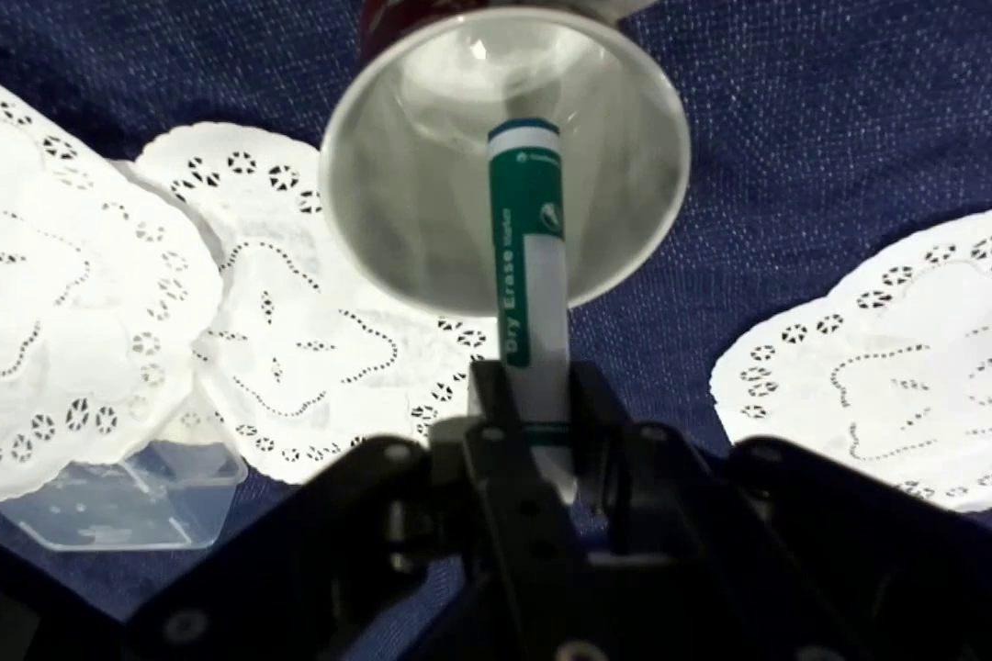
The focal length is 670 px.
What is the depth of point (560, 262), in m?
0.165
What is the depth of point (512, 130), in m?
0.169
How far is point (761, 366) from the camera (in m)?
0.344
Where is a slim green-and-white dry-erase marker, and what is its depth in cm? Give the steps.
Pixel: (524, 139)
Edge pixels: (497, 312), (567, 308)
Size in the image = sqrt((567 - 497)^2 + (312 - 308)^2) = 70 px
Actual size ≈ 1.7 cm
Depth = focal length * actual size / size in the image = 670 * 1.7 / 70 = 16.3 cm
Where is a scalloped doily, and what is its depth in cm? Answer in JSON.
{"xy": [855, 377], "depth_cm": 34.7}
